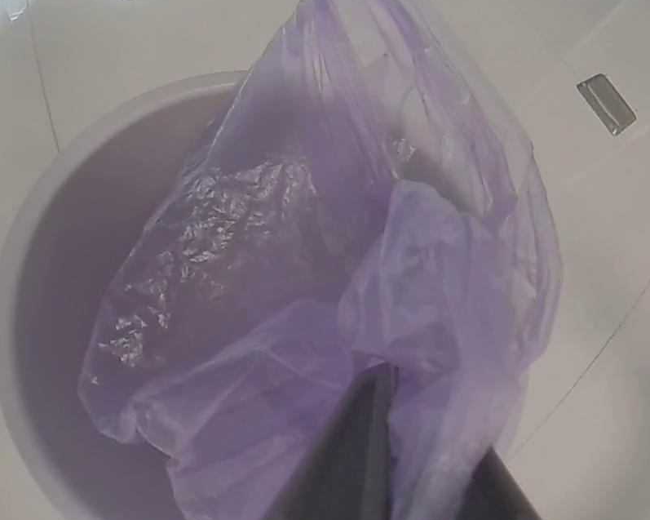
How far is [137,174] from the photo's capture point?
7.86 inches

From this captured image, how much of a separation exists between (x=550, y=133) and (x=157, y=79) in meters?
0.563

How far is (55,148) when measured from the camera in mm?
396

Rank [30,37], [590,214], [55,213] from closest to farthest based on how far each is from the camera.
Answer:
[55,213] < [30,37] < [590,214]

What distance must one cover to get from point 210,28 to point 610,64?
0.788 metres

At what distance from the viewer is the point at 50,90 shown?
0.407 m

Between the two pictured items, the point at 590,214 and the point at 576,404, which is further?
the point at 590,214

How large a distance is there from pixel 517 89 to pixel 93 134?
2.037 ft

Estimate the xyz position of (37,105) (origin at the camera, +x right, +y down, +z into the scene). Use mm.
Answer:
(-320, -148, 399)

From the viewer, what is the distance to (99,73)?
427 millimetres

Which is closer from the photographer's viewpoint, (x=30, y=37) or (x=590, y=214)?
(x=30, y=37)

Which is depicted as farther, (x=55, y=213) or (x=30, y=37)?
(x=30, y=37)

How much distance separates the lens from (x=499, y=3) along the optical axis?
2.132ft

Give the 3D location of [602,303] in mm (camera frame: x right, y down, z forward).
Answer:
(368, 75, 505)

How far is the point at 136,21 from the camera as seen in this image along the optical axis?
0.456 meters

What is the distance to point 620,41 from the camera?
0.735 m

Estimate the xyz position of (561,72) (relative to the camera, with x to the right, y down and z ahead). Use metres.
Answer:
(0.427, -0.326, 0.633)

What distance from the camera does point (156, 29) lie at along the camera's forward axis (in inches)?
18.08

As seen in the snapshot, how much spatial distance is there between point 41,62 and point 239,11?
258 millimetres

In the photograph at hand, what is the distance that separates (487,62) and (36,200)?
64.9cm

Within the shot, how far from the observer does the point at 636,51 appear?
0.741 m

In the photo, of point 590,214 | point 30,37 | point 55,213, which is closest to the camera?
point 55,213

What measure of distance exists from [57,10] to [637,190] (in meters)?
0.914
